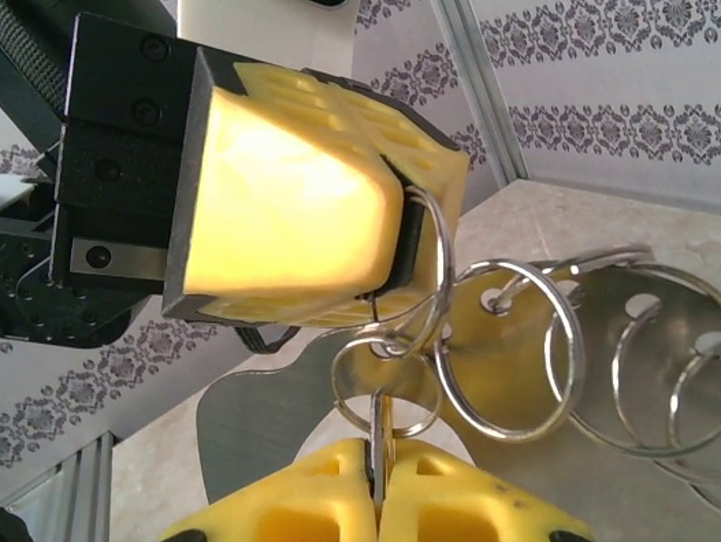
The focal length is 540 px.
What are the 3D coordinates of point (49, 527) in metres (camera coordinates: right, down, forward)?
(-0.355, 0.294, 0.622)

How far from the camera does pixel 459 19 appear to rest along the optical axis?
0.776 meters

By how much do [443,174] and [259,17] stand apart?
83mm

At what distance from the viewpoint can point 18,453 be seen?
2.351ft

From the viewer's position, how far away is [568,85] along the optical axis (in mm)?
688

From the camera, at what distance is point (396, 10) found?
0.757m

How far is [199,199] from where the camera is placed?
8.8 cm

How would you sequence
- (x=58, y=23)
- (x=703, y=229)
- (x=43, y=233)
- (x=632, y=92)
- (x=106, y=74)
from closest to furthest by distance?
(x=106, y=74), (x=58, y=23), (x=43, y=233), (x=703, y=229), (x=632, y=92)

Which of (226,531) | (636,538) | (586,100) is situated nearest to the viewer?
(226,531)

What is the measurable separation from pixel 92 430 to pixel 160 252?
712mm

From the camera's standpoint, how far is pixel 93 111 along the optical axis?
124mm

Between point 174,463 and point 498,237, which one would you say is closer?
point 174,463

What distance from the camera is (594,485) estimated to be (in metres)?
0.369

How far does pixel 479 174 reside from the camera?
0.879 meters

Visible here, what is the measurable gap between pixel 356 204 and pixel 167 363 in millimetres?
750

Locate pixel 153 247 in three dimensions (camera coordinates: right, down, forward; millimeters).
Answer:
(-56, -6, 147)

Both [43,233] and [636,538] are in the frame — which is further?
[636,538]

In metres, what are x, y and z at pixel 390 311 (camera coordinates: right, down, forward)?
(0.005, 0.007, 0.092)

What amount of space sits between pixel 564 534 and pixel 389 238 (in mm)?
43

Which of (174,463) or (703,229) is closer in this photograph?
(703,229)

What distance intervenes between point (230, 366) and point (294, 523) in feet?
2.469

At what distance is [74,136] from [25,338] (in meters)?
0.152

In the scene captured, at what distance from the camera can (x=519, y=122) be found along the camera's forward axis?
821 mm
